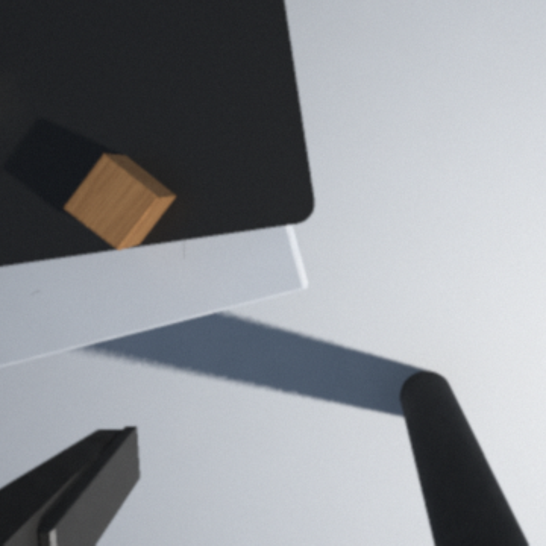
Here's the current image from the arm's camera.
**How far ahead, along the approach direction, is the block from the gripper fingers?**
Around 280 mm to go.

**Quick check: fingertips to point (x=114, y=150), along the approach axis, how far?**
322 mm from the fingertips.

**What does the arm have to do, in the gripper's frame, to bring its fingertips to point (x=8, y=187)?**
223 mm left, 39 mm up and 322 mm forward, gripper frame.

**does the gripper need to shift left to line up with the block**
yep

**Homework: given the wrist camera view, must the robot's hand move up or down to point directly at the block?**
Up in the wrist-cam view.

